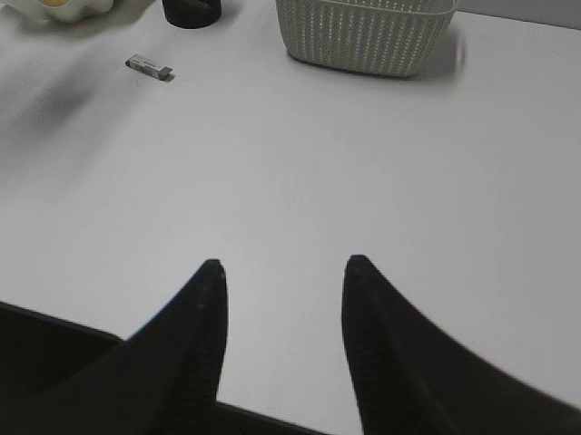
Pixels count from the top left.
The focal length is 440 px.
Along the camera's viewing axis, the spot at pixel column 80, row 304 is 347 mm out.
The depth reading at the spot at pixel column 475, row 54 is 556 mm.
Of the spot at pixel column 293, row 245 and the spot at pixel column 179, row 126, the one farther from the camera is the spot at pixel column 179, row 126.
